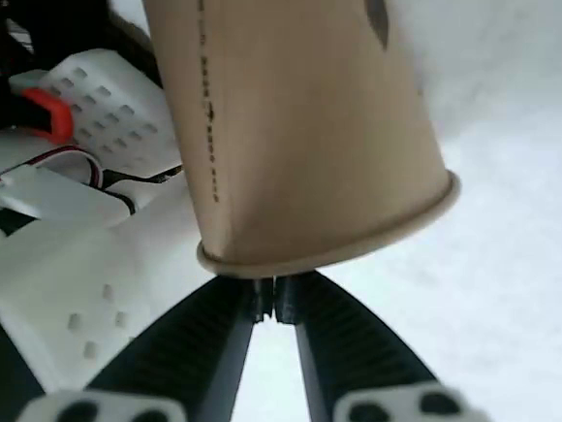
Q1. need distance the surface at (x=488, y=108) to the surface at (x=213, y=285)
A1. I get 0.097 metres.

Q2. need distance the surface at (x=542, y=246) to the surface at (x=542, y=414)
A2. I get 0.082 metres.

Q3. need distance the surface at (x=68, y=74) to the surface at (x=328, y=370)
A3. I get 0.141 metres.

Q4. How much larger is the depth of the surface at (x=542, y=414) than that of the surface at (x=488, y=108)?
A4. Close to 0.045 metres.

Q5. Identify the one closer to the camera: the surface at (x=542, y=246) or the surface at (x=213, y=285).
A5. Pretty sure it's the surface at (x=213, y=285).

